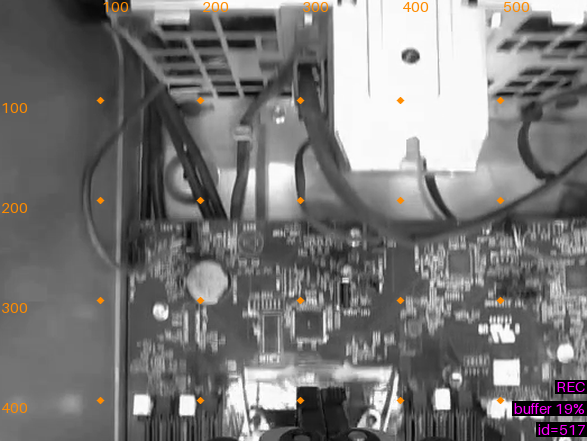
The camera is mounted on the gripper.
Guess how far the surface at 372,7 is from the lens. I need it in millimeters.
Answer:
141
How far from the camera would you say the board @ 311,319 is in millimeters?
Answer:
215
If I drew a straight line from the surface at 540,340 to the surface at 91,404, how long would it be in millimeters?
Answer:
208
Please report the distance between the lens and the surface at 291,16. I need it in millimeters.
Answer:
151
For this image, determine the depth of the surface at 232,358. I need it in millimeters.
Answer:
214
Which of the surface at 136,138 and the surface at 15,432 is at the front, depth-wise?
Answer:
surface at 15,432
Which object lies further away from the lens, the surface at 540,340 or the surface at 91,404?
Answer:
surface at 540,340
